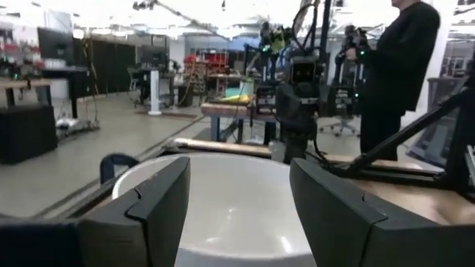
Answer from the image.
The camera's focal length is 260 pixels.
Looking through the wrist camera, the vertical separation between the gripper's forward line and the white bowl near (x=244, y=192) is 8 cm down.
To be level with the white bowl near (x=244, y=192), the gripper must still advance 11 cm.
